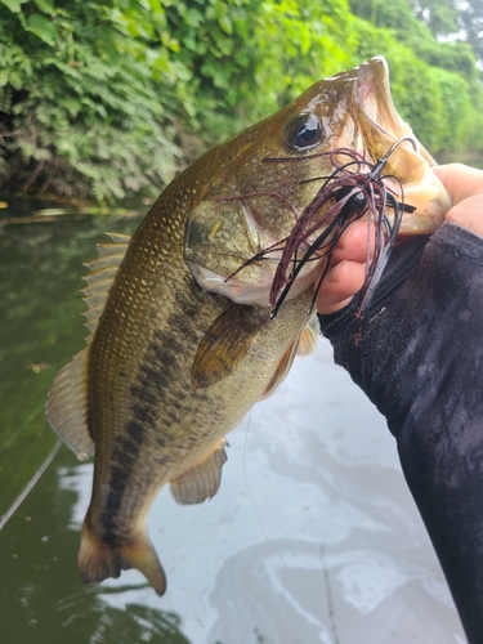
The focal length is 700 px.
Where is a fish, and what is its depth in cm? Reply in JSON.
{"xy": [209, 312], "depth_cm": 34.6}
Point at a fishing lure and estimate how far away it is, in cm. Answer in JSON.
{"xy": [343, 209], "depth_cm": 30.0}
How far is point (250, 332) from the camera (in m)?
0.347
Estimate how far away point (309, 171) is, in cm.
31.8
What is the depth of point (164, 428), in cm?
38.2
